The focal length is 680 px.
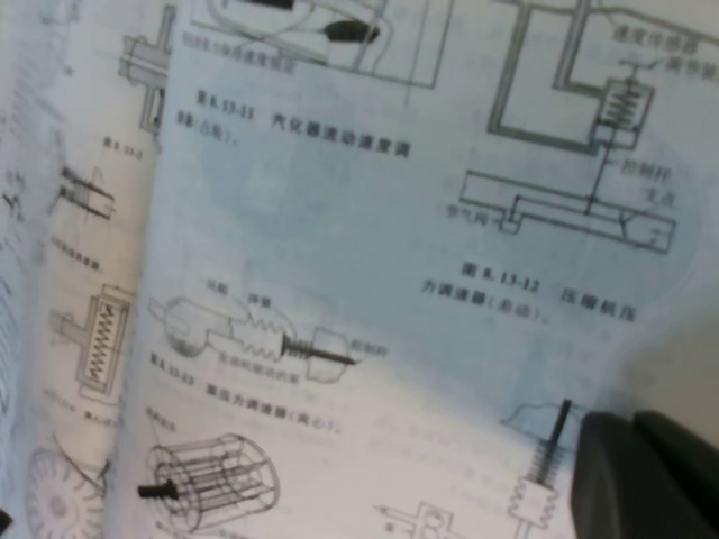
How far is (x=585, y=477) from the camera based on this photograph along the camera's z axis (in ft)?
0.365

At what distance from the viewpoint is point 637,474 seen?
0.094m

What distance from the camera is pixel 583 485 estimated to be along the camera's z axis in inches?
4.44

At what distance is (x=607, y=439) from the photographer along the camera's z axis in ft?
0.344

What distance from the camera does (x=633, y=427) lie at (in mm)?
110

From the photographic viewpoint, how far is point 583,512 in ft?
0.368

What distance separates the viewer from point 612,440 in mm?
104

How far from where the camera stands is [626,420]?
0.116 meters
